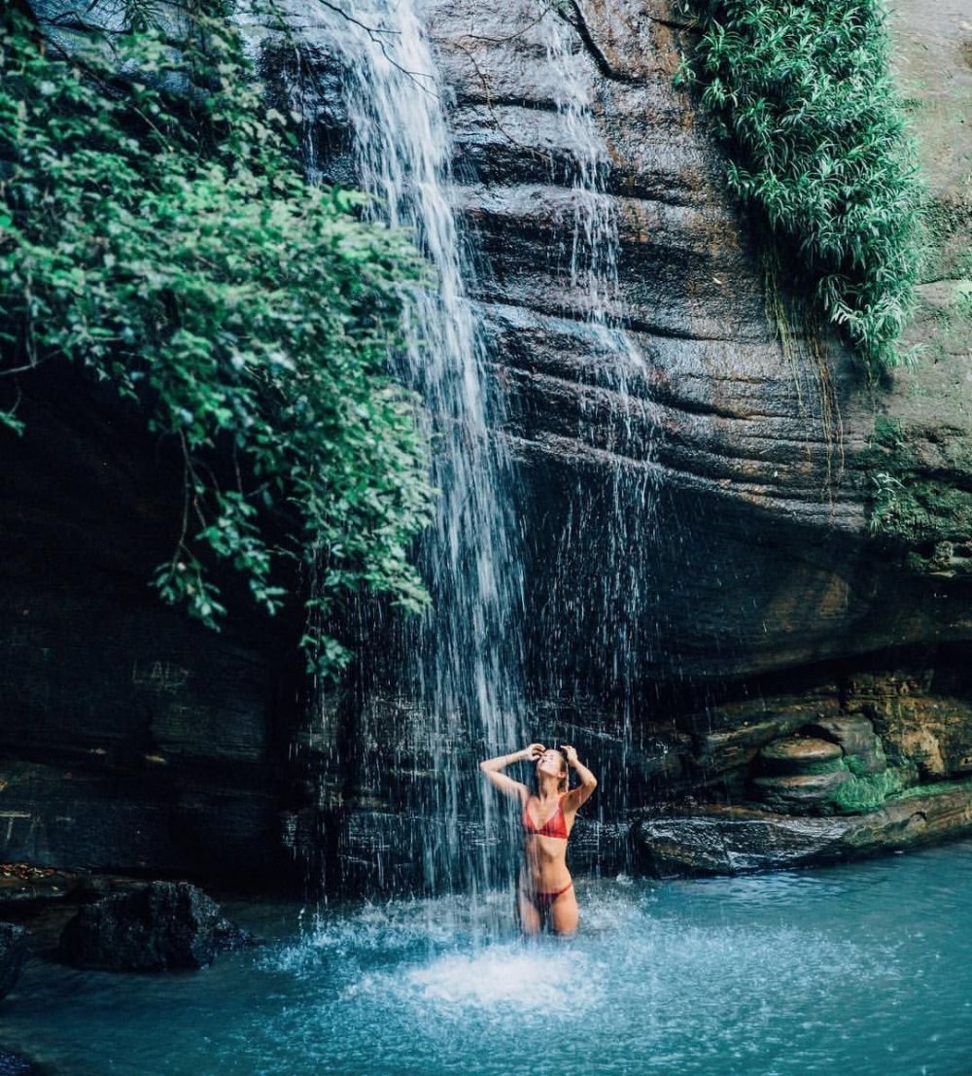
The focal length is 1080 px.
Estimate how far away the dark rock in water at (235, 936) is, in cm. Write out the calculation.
Edge pixels: (214, 939), (255, 939)
Real size ~ 29.8 cm
Apparent size = 255 - 214 = 41 px
Distance from the camera = focal length * real size / apparent size = 1080 * 29.8 / 41 = 785.0 cm
